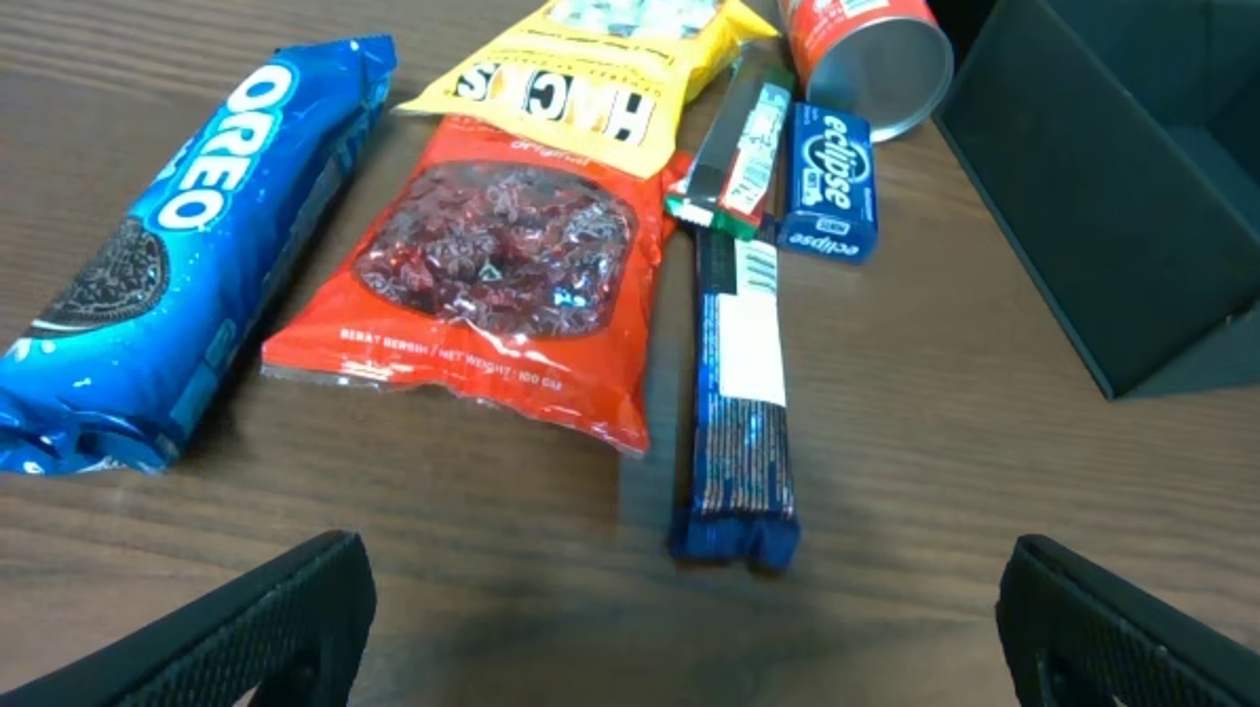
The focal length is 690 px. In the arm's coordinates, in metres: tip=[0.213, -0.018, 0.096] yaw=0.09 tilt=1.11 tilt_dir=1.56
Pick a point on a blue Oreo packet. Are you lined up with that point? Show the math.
Blue Oreo packet: at (115, 368)
Where the gripper would land if it went straight down: (592, 699)
Offset right in the picture ≈ -0.128 m
Offset up in the picture ≈ 0.062 m
Picture right, in the arm's axes = (cos(yaw), sin(yaw)) = (cos(0.09), sin(0.09)) = (0.996, 0.090)
Picture up, in the arm's axes = (-sin(yaw), cos(yaw)) = (-0.090, 0.996)
Move = offset right × picture right + offset up × picture up = -0.128 × (0.996, 0.090) + 0.062 × (-0.090, 0.996) = (-0.133, 0.050) m
Goal = tip + move = (0.213, -0.018) + (-0.133, 0.050) = (0.080, 0.032) m
Distance to move = √((-0.133)² + 0.050²) = 0.142 m
Lined up (within 0.02 m)? 0.142 ≥ 0.02, so no
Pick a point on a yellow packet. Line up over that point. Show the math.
Yellow packet: at (583, 81)
Where the gripper would land if it went straight down: (592, 699)
Offset right in the picture ≈ -0.026 m
Offset up in the picture ≈ 0.216 m
Picture right, in the arm's axes = (cos(yaw), sin(yaw)) = (cos(0.09), sin(0.09)) = (0.996, 0.090)
Picture up, in the arm's axes = (-sin(yaw), cos(yaw)) = (-0.090, 0.996)
Move = offset right × picture right + offset up × picture up = -0.026 × (0.996, 0.090) + 0.216 × (-0.090, 0.996) = (-0.045, 0.213) m
Goal = tip + move = (0.213, -0.018) + (-0.045, 0.213) = (0.168, 0.195) m
Distance to move = √((-0.045)² + 0.213²) = 0.218 m
Already lined up (within 0.02 m)? 0.218 ≥ 0.02, so no
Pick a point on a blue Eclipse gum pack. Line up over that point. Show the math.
Blue Eclipse gum pack: at (828, 228)
Where the gripper would land if it went straight down: (592, 699)
Offset right in the picture ≈ 0.080 m
Offset up in the picture ≈ 0.170 m
Picture right, in the arm's axes = (cos(yaw), sin(yaw)) = (cos(0.09), sin(0.09)) = (0.996, 0.090)
Picture up, in the arm's axes = (-sin(yaw), cos(yaw)) = (-0.090, 0.996)
Move = offset right × picture right + offset up × picture up = 0.080 × (0.996, 0.090) + 0.170 × (-0.090, 0.996) = (0.064, 0.177) m
Goal = tip + move = (0.213, -0.018) + (0.064, 0.177) = (0.277, 0.159) m
Distance to move = √(0.064² + 0.177²) = 0.188 m
Already lined up (within 0.02 m)? 0.188 ≥ 0.02, so no
